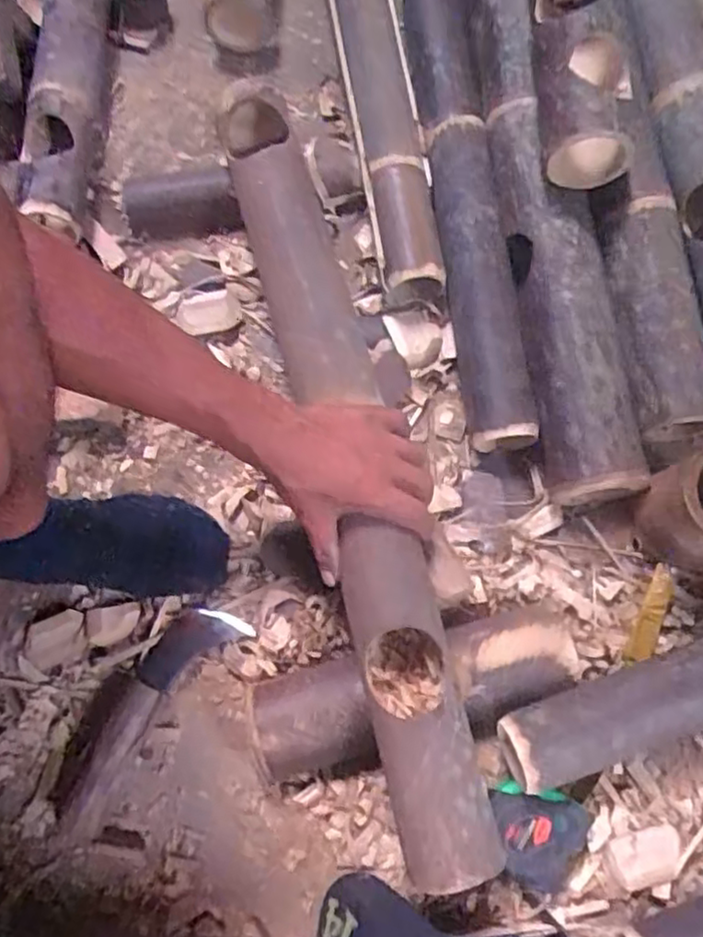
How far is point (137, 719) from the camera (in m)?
0.590
